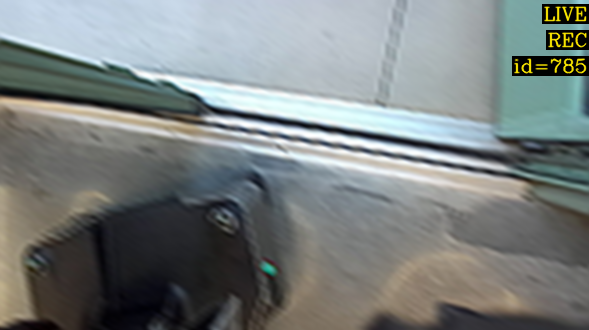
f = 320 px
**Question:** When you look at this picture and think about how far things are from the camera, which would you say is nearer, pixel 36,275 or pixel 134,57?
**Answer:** pixel 36,275

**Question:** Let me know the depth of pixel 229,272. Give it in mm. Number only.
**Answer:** 766

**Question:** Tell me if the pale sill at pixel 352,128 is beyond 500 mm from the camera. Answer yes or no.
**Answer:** Yes.

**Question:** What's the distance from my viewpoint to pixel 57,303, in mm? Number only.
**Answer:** 817

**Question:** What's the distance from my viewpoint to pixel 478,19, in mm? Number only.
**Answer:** 804

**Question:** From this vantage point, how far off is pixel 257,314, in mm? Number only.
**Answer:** 777

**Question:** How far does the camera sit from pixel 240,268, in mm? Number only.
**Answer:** 759

